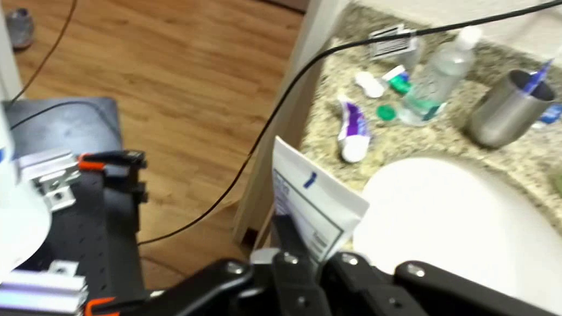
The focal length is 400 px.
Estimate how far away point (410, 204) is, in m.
0.610
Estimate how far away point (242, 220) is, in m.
1.435
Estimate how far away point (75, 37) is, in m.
2.201
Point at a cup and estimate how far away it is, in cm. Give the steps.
Pixel: (507, 110)
Opposite edges: (488, 91), (527, 130)
Apparent size = √((527 - 488)² + (130 - 91)²) = 55 px
Physical size ≈ 8.8 cm
Distance = focal length × physical size / apparent size = 400 × 8.8 / 55 = 64.0 cm
